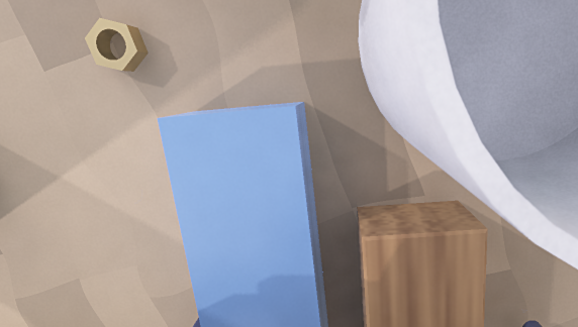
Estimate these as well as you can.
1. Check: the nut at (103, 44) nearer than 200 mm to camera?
yes
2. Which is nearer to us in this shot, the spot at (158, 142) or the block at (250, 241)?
It's the block at (250, 241).
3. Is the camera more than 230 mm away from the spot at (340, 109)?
no
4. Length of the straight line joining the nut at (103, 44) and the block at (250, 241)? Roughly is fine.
Straight line: 73 mm.
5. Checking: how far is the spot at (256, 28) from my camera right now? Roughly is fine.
Around 117 mm.
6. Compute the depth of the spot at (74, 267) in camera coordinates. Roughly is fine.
Around 142 mm.
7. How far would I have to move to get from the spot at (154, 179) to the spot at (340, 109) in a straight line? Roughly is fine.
Roughly 65 mm.
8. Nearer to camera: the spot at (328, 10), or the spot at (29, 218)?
That would be the spot at (328, 10).
